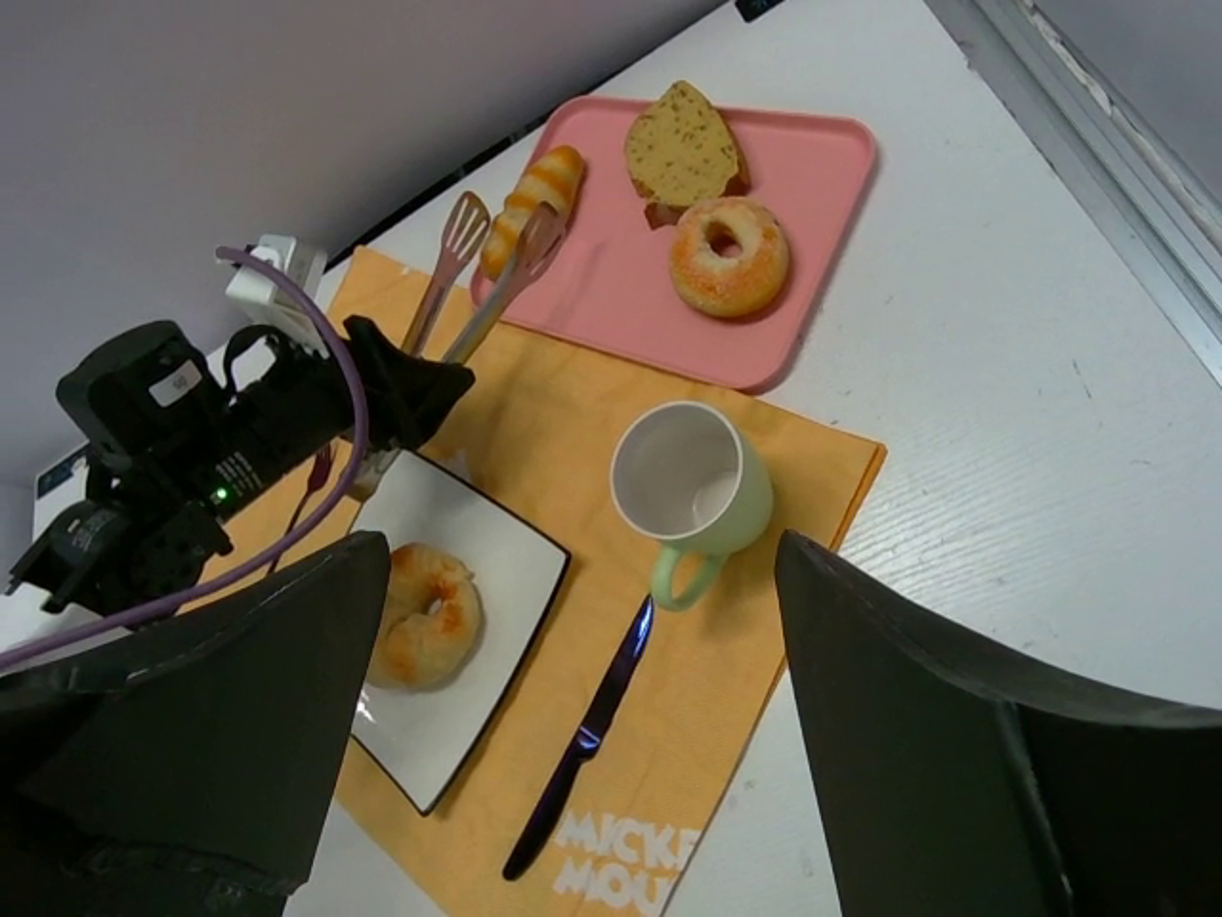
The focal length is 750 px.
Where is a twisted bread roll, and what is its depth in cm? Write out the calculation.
Pixel: (554, 176)
Edge pixels: (482, 258), (582, 158)
Size in pixels = √((582 − 482)² + (258 − 158)²) = 141 px
Real size ≈ 12.1 cm
Depth = focal length × real size / size in pixels = 750 × 12.1 / 141 = 64.4 cm
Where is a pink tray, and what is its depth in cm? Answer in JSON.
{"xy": [604, 297], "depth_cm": 60.6}
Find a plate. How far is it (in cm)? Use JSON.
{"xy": [417, 734], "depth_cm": 55.7}
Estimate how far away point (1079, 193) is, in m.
0.466
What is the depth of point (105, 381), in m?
0.387
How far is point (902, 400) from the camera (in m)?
0.478
